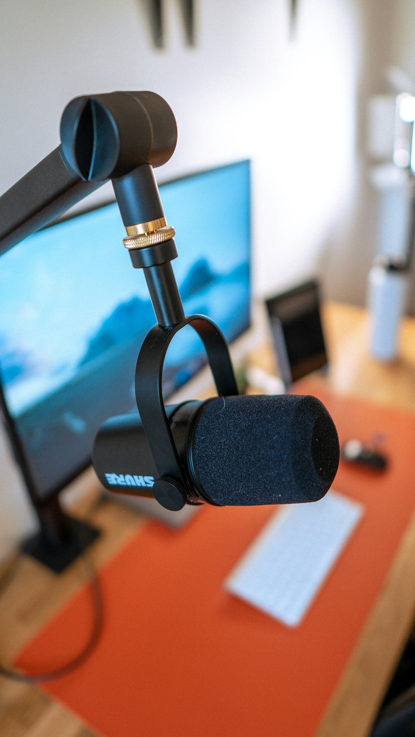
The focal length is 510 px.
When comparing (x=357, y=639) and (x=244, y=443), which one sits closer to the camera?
(x=244, y=443)

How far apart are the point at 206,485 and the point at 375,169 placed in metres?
1.97

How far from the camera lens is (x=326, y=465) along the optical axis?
28cm

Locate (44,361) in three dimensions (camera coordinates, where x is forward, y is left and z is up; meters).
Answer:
(0.74, 0.23, 0.01)

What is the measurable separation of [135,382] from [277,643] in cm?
63

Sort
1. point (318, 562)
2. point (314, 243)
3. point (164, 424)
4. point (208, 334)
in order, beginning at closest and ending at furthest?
point (164, 424)
point (208, 334)
point (318, 562)
point (314, 243)

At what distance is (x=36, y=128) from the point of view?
74 cm

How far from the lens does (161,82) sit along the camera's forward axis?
0.97m

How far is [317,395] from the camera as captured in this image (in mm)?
1241

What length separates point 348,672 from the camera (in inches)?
27.7

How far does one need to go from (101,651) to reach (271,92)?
129 cm

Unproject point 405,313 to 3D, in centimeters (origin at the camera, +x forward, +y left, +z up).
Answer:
(159, -62, 17)

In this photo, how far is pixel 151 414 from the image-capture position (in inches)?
10.8

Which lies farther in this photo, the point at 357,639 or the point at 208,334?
the point at 357,639

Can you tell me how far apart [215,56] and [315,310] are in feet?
1.97

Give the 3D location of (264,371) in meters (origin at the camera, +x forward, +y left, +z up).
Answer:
(1.38, -0.15, -0.01)

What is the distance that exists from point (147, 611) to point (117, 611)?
0.16 feet

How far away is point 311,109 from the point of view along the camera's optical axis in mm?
1507

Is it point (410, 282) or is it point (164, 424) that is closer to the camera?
point (164, 424)

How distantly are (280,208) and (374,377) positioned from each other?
0.56 metres

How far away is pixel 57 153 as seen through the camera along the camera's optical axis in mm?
263

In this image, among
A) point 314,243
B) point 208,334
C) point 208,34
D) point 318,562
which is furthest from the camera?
point 314,243

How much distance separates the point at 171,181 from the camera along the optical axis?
0.86 metres
